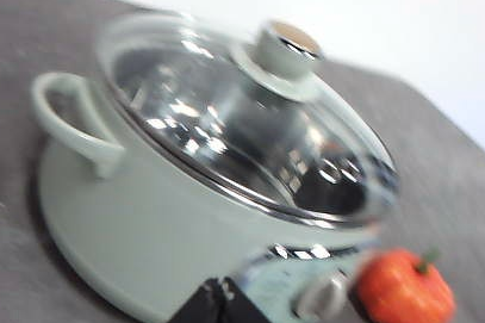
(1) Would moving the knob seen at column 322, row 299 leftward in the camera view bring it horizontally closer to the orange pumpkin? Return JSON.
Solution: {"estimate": "no"}
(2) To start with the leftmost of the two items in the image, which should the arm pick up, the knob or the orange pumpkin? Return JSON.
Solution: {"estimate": "the knob"}
